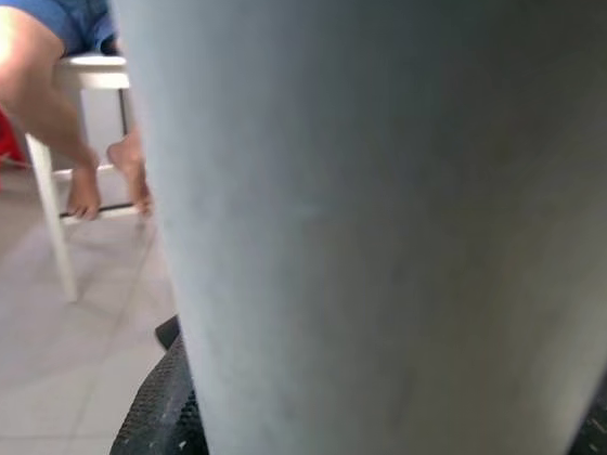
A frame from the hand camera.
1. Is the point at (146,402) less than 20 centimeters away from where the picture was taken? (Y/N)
Y
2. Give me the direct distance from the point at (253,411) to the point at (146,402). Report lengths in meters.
0.016 meters
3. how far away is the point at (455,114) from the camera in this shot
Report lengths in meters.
0.048 meters
